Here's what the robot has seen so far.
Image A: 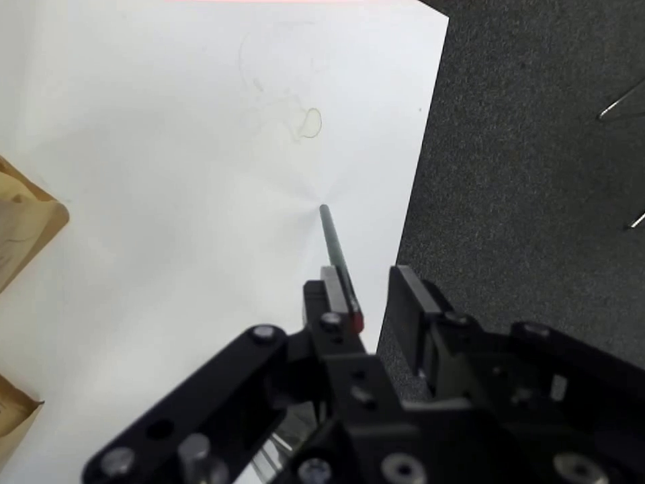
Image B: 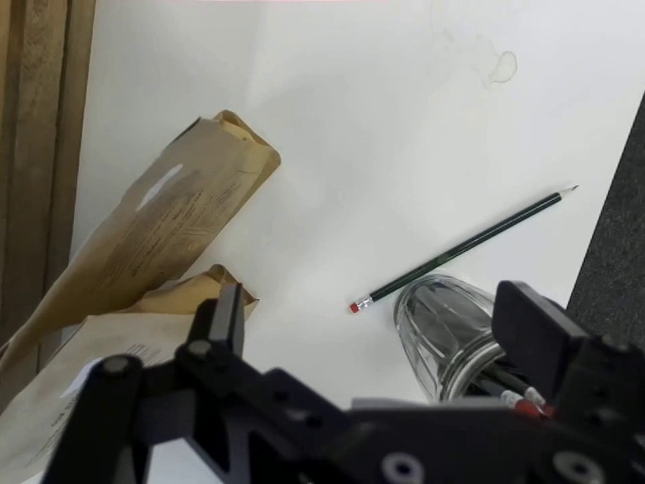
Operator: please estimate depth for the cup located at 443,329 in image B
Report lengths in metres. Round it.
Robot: The range from the camera to the cup located at 443,329 in image B is 0.3 meters.
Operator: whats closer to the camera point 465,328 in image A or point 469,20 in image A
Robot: Between point 465,328 in image A and point 469,20 in image A, the lens is nearest to point 465,328 in image A.
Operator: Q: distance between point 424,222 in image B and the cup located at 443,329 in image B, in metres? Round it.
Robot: distance from point 424,222 in image B to the cup located at 443,329 in image B is roughly 0.1 meters
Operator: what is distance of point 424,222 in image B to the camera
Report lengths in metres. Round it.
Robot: The distance between the lens and point 424,222 in image B is 0.4 meters.
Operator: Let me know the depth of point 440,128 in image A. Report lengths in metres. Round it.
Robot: Looking through the camera, point 440,128 in image A is about 1.4 meters away.
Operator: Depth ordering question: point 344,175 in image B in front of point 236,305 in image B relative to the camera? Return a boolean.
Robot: false
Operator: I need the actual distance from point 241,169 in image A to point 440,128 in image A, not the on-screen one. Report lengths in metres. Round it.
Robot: Point 241,169 in image A and point 440,128 in image A are 1.2 meters apart.
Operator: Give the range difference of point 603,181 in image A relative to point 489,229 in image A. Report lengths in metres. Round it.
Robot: The depth of point 603,181 in image A exceeds that of point 489,229 in image A by 0.3 meters.
